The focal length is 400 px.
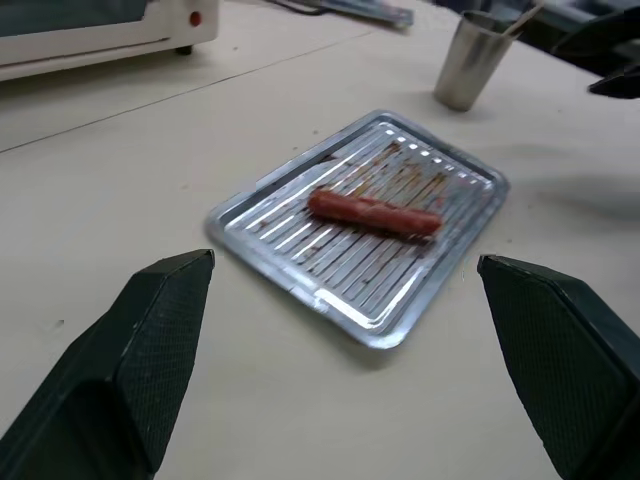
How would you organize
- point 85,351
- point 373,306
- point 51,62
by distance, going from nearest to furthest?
point 85,351 < point 373,306 < point 51,62

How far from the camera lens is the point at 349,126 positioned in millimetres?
365

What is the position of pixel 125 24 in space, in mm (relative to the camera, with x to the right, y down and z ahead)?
(-157, -177, 320)

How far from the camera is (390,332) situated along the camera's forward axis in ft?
0.70

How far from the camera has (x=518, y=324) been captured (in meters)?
0.08

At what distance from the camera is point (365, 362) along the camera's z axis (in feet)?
0.66

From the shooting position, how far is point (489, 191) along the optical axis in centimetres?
33.6

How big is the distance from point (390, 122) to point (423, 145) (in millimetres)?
42

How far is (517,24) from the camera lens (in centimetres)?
39.9

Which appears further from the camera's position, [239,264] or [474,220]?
[474,220]

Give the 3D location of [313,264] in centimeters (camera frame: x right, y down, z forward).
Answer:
(-0.2, 1.5, 24.0)

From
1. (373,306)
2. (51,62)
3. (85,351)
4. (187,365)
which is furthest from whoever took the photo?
(51,62)

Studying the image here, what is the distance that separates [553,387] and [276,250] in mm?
188

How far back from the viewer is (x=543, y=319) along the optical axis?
2.89 inches

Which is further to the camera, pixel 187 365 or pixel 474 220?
pixel 474 220

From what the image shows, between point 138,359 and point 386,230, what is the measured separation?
0.23 metres

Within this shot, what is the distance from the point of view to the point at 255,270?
23.2 cm

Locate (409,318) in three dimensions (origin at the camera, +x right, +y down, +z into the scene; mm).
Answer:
(52, 44, 220)

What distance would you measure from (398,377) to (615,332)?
14.5 cm

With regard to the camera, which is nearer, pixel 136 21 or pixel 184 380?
pixel 184 380

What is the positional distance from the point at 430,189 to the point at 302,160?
0.11 meters

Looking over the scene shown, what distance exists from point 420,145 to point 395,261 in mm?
160

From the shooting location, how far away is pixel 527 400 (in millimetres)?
75
